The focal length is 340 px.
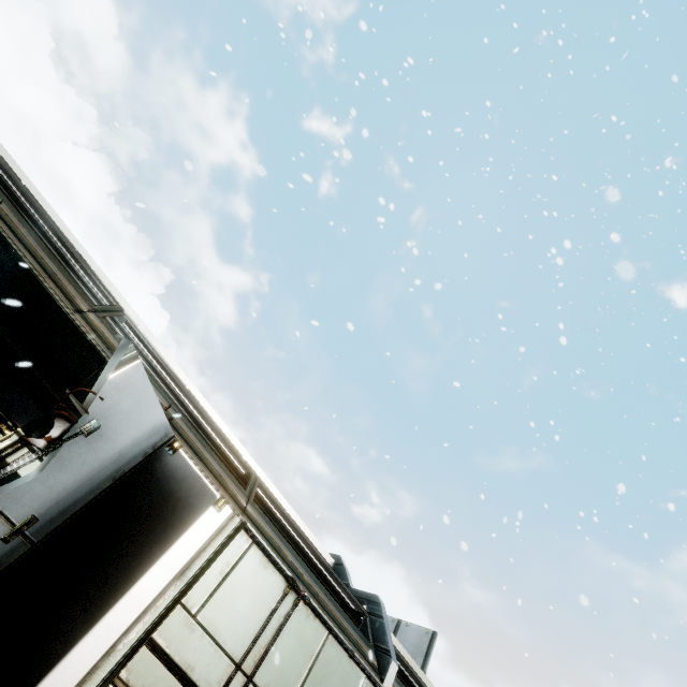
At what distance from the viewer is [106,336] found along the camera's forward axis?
4.80 metres

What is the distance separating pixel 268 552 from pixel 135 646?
5.35 ft

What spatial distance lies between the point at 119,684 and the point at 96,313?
4299mm

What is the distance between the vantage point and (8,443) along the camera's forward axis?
9414 millimetres

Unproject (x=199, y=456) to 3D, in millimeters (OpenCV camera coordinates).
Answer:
(-2084, 1634, 4957)

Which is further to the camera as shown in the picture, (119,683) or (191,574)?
(191,574)

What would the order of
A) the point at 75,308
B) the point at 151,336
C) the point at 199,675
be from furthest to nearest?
the point at 151,336 > the point at 75,308 > the point at 199,675

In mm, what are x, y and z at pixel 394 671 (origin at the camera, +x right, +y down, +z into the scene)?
(836, 5374, 5629)

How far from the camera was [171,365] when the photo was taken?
7.71 m

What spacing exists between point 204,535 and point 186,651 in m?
1.13

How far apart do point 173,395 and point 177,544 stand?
9.28 feet

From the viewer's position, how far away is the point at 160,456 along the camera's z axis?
441cm

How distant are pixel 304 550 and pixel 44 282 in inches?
241

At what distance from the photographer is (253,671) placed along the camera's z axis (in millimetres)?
4156

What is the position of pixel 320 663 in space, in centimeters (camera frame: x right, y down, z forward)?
(-31, 435, 466)

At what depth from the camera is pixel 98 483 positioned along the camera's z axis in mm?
3787

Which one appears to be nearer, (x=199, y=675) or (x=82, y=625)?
(x=82, y=625)

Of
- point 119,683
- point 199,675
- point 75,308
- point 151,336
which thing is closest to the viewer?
point 119,683

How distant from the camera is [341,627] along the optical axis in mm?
5480

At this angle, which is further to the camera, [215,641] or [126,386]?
[215,641]

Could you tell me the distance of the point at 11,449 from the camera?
31.0 feet

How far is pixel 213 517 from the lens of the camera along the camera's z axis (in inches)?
179

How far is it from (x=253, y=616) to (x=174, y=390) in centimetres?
372
